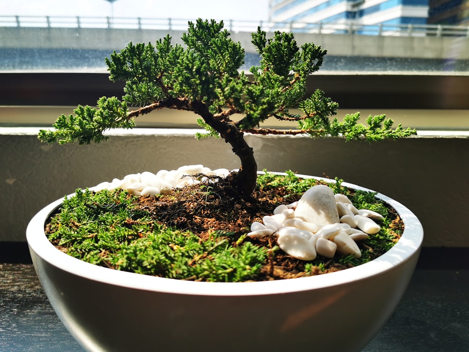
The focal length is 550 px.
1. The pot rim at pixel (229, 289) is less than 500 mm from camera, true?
yes
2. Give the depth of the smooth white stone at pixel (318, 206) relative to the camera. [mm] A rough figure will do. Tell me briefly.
Roughly 460 mm.
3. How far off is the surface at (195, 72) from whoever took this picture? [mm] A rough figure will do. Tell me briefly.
The depth is 410 mm.
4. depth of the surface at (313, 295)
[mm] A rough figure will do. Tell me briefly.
It's about 349 mm away.
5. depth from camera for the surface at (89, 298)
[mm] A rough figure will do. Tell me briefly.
Depth: 364 mm.
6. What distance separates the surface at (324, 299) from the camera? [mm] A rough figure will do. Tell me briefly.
About 351 mm.
